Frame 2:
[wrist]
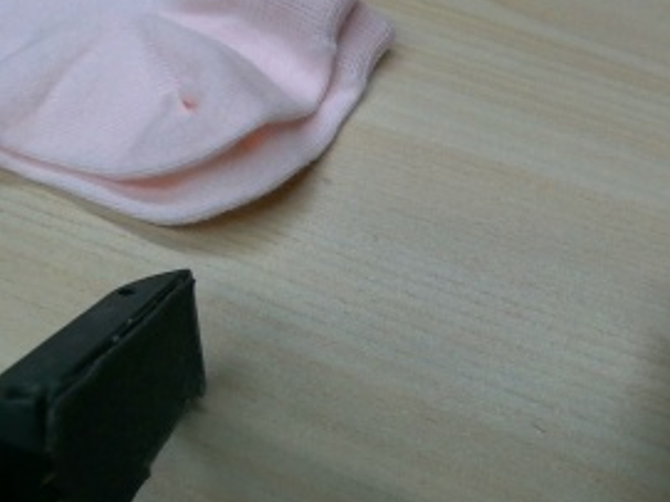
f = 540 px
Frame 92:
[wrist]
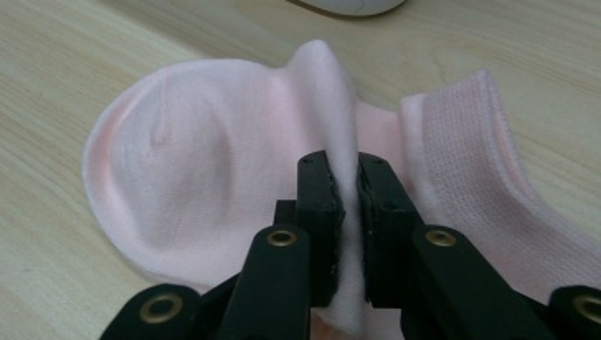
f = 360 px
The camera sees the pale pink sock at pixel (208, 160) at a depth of 102 mm.
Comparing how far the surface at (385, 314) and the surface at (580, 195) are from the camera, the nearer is the surface at (385, 314).
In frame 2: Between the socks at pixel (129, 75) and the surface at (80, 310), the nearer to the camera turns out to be the surface at (80, 310).
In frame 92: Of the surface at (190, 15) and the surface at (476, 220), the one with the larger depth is the surface at (190, 15).
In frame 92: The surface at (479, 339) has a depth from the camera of 47 mm.
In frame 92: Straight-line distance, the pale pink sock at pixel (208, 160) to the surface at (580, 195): 117 mm.
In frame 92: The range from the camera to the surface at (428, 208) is 92 mm.
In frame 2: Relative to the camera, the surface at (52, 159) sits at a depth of 133 mm.
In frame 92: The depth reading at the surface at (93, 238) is 119 mm.
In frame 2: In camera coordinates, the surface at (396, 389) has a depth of 97 mm.
